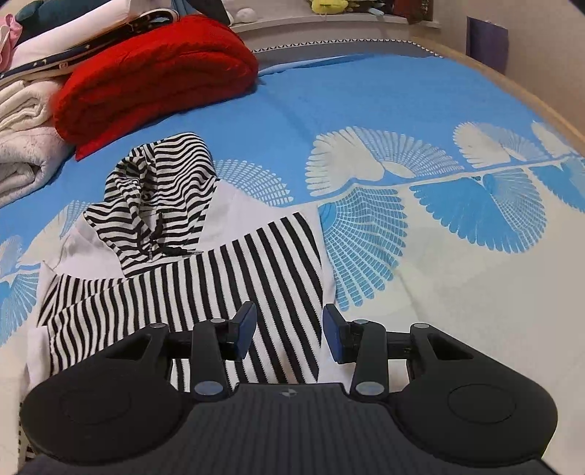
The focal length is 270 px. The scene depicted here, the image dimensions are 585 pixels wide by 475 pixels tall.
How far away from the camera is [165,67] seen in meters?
0.482

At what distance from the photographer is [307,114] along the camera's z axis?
508mm

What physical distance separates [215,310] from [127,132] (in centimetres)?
61.1

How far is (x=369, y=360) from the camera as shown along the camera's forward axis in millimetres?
70

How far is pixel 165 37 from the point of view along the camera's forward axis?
45.3 centimetres

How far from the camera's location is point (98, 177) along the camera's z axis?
490mm

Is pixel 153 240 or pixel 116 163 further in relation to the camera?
pixel 116 163

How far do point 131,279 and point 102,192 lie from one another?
0.282 metres

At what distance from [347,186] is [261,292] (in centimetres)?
19.1

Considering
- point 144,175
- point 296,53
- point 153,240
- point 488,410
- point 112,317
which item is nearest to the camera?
point 488,410

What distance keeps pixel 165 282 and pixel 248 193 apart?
0.171m

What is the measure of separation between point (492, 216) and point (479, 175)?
0.301 ft

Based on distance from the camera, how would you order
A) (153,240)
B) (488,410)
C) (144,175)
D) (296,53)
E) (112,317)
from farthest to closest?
(296,53)
(144,175)
(153,240)
(112,317)
(488,410)

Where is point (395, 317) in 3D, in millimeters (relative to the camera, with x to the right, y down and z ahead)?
(102, 69, 245)

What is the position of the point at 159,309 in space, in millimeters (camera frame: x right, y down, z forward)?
(-145, 70, 273)

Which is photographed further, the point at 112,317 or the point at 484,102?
the point at 484,102

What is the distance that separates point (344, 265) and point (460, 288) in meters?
0.134

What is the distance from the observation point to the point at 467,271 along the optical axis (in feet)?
0.861

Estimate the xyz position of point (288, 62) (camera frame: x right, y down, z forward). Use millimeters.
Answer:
(-7, -588, 735)

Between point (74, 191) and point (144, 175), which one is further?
point (74, 191)

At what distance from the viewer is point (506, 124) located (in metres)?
0.451

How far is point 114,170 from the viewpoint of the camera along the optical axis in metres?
0.360

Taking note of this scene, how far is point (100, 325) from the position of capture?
0.874 ft
